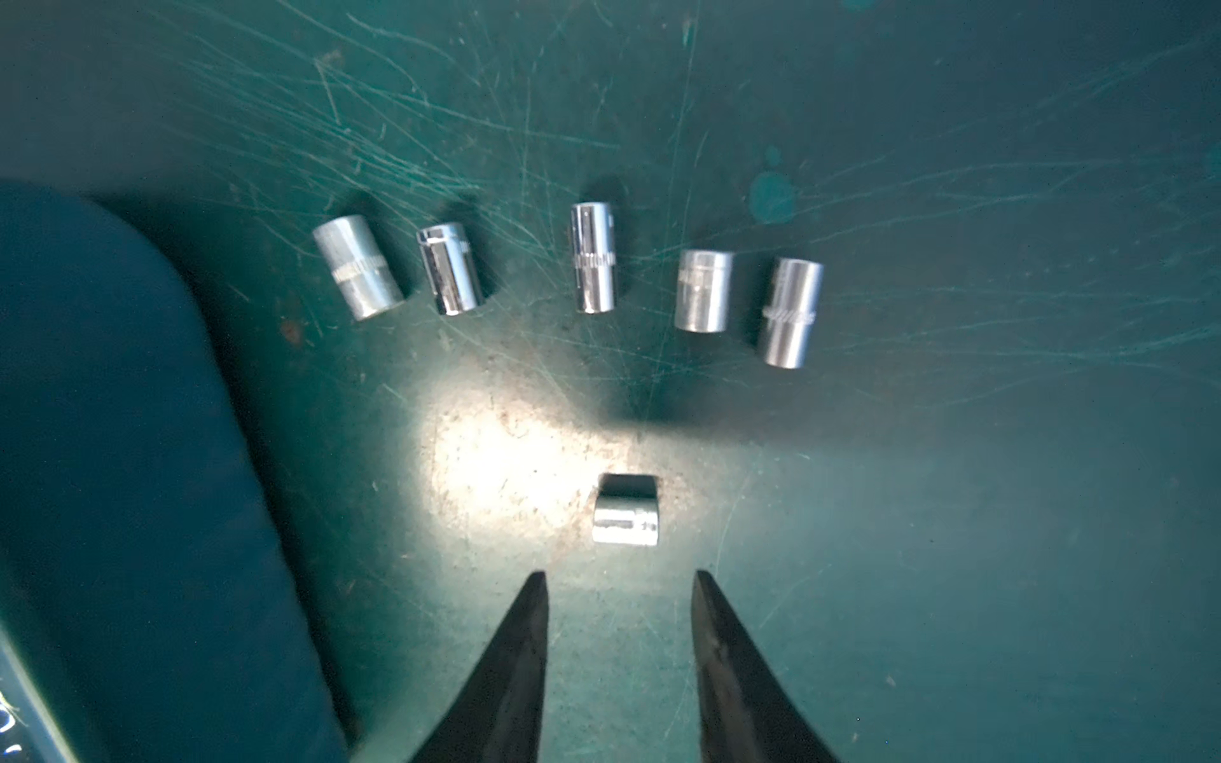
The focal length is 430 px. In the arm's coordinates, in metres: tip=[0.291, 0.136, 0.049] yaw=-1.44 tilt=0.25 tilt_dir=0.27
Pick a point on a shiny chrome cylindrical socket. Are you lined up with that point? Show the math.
Shiny chrome cylindrical socket: at (795, 276)
Going straight down, the gripper lands at: (613, 534)
Gap right in the image ~ 0.043 m
Gap up in the image ~ 0.069 m
Image right, in the arm's axes = (cos(yaw), sin(yaw)) = (cos(-1.44), sin(-1.44)) = (0.130, -0.991)
Image up, in the arm's axes = (-sin(yaw), cos(yaw)) = (0.991, 0.130)
Move = gap right * image right + gap up * image up = 0.043 * (0.130, -0.991) + 0.069 * (0.991, 0.130) = (0.074, -0.034) m
New position = tip + move = (0.291, 0.136) + (0.074, -0.034) = (0.365, 0.102) m
Distance to move = sqrt(0.074**2 + (-0.034)**2) = 0.081 m
Lined up (within 0.02 m)? 0.081 >= 0.02, so no
